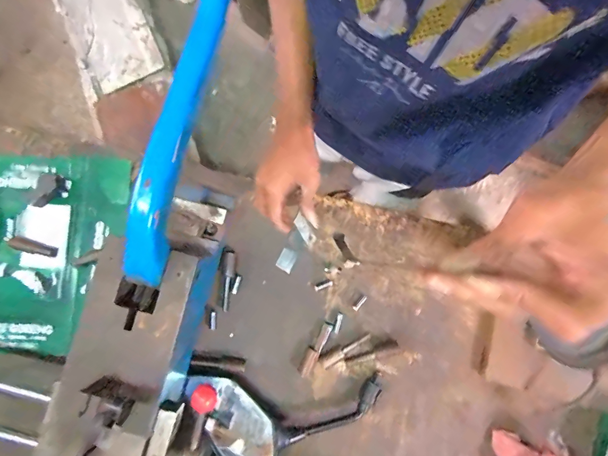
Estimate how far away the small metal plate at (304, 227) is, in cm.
52.3
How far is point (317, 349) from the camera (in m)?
0.494
